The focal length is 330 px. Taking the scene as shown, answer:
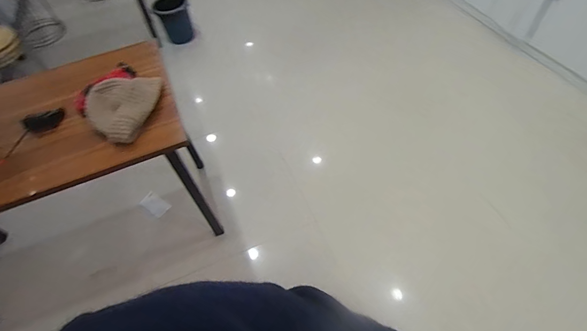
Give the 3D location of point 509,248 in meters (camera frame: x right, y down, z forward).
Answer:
(0.885, 0.339, 1.349)

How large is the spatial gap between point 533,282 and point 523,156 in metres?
0.531

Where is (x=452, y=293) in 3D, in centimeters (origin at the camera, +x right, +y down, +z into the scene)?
(68.3, 54.9, 141.6)

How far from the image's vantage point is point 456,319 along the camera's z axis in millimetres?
1369

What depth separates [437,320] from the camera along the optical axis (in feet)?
4.631

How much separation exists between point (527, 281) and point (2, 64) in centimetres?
282.4

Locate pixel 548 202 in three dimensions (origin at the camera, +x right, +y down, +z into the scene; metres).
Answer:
(1.025, 0.149, 1.323)

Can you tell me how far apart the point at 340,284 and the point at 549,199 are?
3.223 feet

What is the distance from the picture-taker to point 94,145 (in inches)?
38.08

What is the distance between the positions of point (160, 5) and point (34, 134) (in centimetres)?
153.0

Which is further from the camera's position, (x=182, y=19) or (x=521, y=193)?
(x=182, y=19)

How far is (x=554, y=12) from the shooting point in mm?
1850

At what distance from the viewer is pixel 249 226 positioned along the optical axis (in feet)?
5.884

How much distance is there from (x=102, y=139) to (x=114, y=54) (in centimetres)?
39.0

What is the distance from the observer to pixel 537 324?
120.0 cm

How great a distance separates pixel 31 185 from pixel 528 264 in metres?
1.722

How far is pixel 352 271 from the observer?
5.505 feet

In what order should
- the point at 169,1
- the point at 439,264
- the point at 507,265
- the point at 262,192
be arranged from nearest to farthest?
the point at 507,265, the point at 439,264, the point at 262,192, the point at 169,1

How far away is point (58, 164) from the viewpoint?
0.948 metres

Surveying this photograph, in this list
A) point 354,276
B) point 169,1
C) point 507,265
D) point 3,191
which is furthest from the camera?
point 169,1

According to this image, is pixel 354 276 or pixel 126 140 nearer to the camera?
pixel 126 140

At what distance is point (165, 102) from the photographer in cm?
105.7
